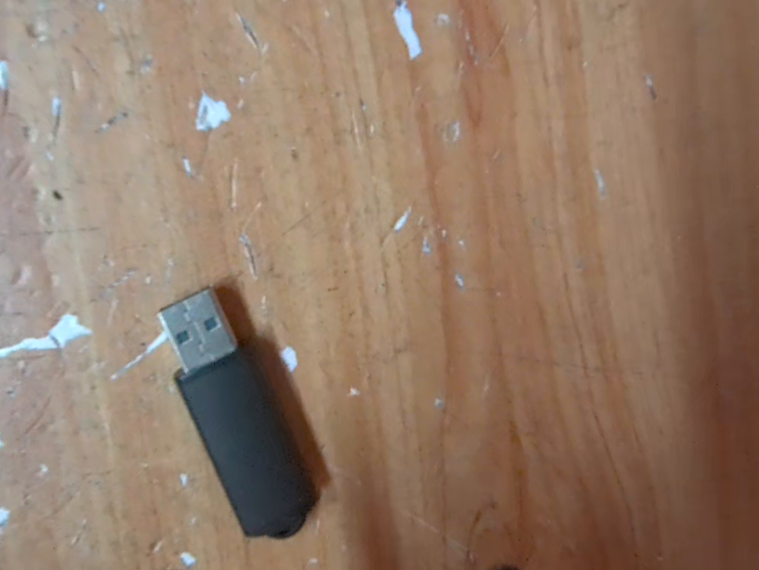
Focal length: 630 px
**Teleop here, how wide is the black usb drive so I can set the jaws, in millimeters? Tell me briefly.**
Edge to edge, the black usb drive spans 17 mm.

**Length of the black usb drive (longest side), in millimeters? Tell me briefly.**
The estimated length of the black usb drive is 52 mm.

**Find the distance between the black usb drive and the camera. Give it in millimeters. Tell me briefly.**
The black usb drive has a depth from the camera of 132 mm.

